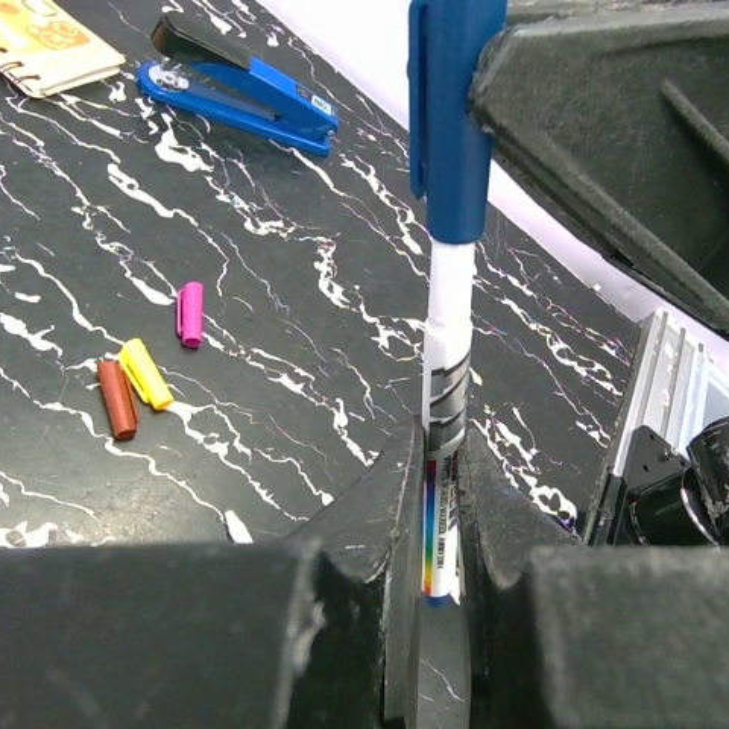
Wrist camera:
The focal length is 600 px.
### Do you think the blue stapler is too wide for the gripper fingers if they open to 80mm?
No

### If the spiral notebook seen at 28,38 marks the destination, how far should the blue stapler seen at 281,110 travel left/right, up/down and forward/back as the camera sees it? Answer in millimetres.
150mm left, 15mm up and 79mm back

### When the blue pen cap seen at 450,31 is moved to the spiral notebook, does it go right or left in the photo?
Left

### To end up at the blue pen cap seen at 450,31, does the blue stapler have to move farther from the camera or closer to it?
Closer

